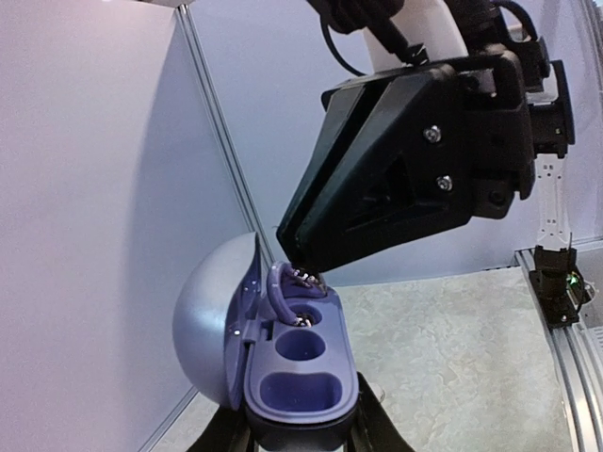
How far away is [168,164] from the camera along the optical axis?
2.361 feet

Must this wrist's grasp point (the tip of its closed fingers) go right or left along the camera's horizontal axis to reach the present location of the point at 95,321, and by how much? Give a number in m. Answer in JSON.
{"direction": "left", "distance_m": 0.374}

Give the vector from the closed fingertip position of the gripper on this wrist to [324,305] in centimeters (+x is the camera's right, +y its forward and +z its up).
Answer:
(0.8, 0.6, 2.6)

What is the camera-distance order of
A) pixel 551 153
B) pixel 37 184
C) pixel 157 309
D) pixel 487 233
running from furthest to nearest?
pixel 487 233
pixel 157 309
pixel 37 184
pixel 551 153

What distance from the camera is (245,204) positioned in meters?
0.97

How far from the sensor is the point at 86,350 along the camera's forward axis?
0.46 m

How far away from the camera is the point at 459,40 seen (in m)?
0.11

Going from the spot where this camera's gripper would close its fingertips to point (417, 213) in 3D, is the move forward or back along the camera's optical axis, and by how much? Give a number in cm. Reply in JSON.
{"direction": "forward", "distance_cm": 2.4}

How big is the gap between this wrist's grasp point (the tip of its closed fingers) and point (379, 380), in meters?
0.51

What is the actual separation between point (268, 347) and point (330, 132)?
8.5 centimetres

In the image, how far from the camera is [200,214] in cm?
79.8

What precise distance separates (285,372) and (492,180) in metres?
0.10

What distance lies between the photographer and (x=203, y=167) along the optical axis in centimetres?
83.5

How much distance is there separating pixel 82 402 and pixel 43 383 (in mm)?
83

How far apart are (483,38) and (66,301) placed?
2.140 ft

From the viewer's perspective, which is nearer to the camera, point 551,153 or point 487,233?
point 551,153

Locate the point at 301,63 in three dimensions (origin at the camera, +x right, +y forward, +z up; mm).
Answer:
(5, 756, 405)

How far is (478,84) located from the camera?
0.344 ft

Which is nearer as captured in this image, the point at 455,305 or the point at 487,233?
the point at 455,305

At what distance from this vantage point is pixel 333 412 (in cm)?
6.1

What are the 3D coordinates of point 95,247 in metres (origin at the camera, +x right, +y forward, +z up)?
(-0.383, 0.522, -0.048)

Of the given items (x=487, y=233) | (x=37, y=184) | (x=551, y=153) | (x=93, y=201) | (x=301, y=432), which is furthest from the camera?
(x=487, y=233)

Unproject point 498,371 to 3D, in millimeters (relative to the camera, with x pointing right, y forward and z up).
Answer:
(338, 430, -254)

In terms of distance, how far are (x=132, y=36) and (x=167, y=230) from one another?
49.8 centimetres

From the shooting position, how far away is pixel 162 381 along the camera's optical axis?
0.59m

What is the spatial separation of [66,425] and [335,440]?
23.62 inches

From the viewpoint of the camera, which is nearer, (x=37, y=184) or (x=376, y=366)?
(x=37, y=184)
